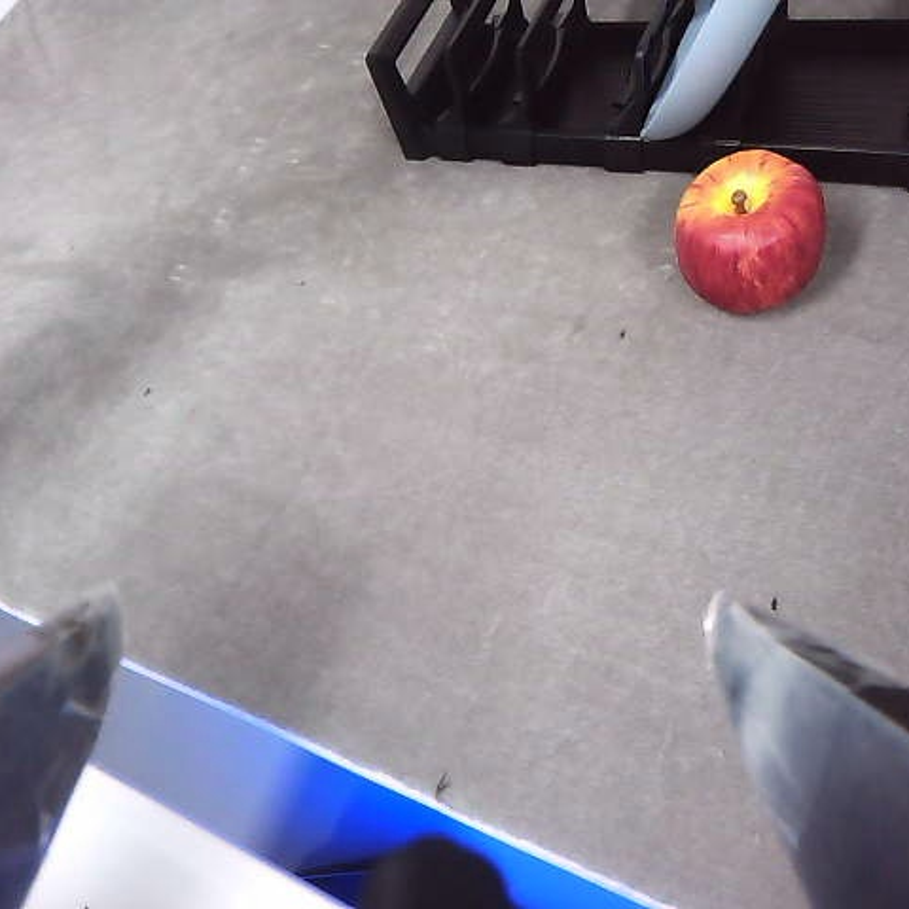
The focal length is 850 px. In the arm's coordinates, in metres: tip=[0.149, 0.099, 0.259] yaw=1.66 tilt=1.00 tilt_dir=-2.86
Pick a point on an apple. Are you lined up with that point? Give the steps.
Apple: pixel (748, 228)
Where the gripper would land if it went straight down: (591, 873)
Error right in the image ≈ 0.105 m
Error up in the image ≈ 0.253 m
Image right, in the arm's axes = (cos(yaw), sin(yaw)) = (cos(1.66), sin(1.66)) = (-0.089, 0.996)
Image up, in the arm's axes = (-sin(yaw), cos(yaw)) = (-0.996, -0.089)
Move = error right × image right + error up × image up = 0.105 × (-0.089, 0.996) + 0.253 × (-0.996, -0.089) = (-0.261, 0.082) m
Target = tip + move = (0.149, 0.099) + (-0.261, 0.082) = (-0.112, 0.181) m
Length of the move = √((-0.261)² + 0.082²) = 0.274 m
Lined up (within 0.02 m)? 0.274 ≥ 0.02, so no
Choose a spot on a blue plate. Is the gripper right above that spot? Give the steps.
Blue plate: pixel (711, 65)
Where the gripper would land if it went straight down: (591, 873)
Error right in the image ≈ 0.100 m
Error up in the image ≈ 0.318 m
Image right, in the arm's axes = (cos(yaw), sin(yaw)) = (cos(1.66), sin(1.66)) = (-0.089, 0.996)
Image up, in the arm's axes = (-sin(yaw), cos(yaw)) = (-0.996, -0.089)
Move = error right × image right + error up × image up = 0.100 × (-0.089, 0.996) + 0.318 × (-0.996, -0.089) = (-0.326, 0.071) m
Target = tip + move = (0.149, 0.099) + (-0.326, 0.071) = (-0.177, 0.170) m
Length of the move = √((-0.326)² + 0.071²) = 0.334 m
Lined up (within 0.02 m)? 0.334 ≥ 0.02, so no
